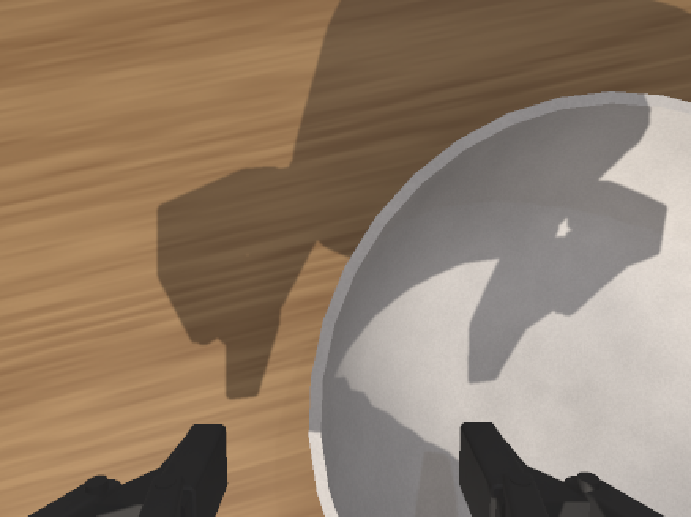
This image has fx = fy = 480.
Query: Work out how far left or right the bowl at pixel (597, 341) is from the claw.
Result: 8.8 cm to the right.
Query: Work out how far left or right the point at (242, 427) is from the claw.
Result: 3.3 cm to the left.
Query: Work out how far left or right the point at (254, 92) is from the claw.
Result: 2.8 cm to the left.
